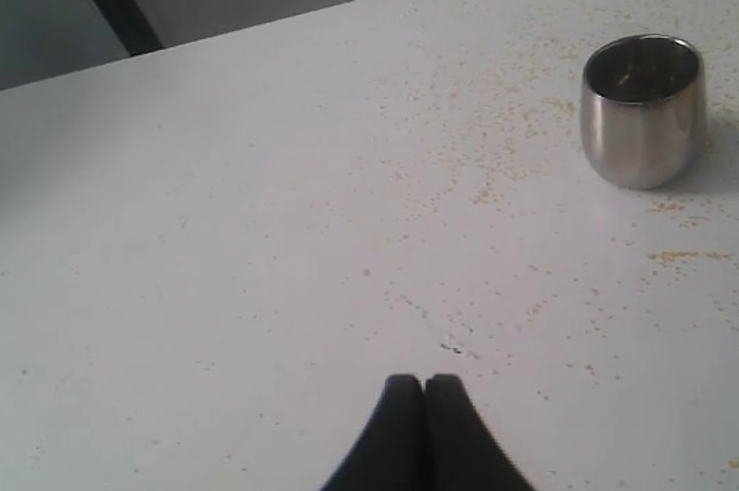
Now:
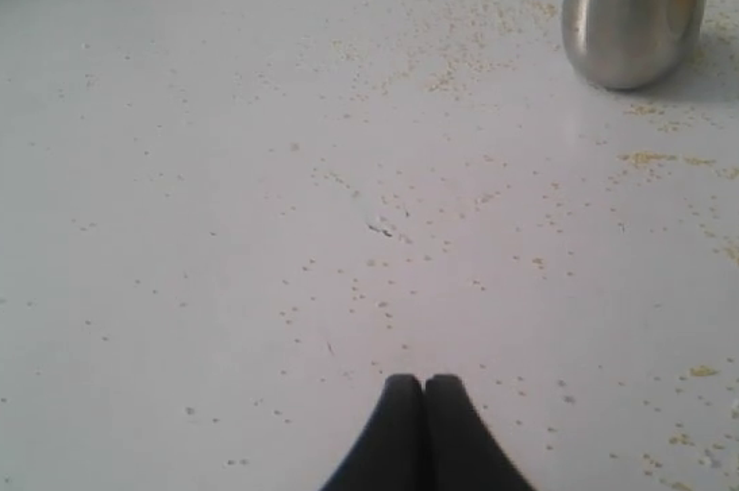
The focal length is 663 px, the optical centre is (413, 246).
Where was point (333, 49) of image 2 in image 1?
[383, 169]
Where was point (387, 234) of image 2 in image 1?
[456, 351]
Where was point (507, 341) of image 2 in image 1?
[572, 448]
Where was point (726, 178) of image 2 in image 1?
out of view
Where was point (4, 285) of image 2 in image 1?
[152, 429]
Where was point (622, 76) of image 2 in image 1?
[641, 180]
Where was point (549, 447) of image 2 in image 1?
out of view
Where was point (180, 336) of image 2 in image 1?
[302, 464]
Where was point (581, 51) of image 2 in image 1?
[601, 162]
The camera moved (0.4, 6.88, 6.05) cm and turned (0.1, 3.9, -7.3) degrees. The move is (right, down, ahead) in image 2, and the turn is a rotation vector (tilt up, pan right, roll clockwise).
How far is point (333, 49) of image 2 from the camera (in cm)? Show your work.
Same point in image 1: (383, 169)
Lens distortion: small
Corrected for the turn = (383, 169) rotated by (-0.1, -3.9, 7.3) degrees = (348, 164)
Parallax in y = 164 − 49 = 115 px
Pixels from centre = 164 − 246 = -82 px
Depth = (focal length × move down − pixels from centre × move ahead) ÷ parallax = (663 × 6.88 − (-82) × 6.05) ÷ 115 = (4561.44 − (-496.1)) ÷ 115 = 5057.54 ÷ 115 = 44.0 cm
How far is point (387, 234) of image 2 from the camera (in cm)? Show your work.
Same point in image 1: (456, 351)
Lens distortion: small
Corrected for the turn = (456, 351) rotated by (-0.1, -3.9, 7.3) degrees = (397, 354)
Parallax in y = 354 − 234 = 120 px
Pixels from centre = 354 − 246 = 108 px
Depth = (focal length × move down − pixels from centre × move ahead) ÷ parallax = (663 × 6.88 − 108 × 6.05) ÷ 120 = (4561.44 − 653.4) ÷ 120 = 3908.04 ÷ 120 = 32.6 cm
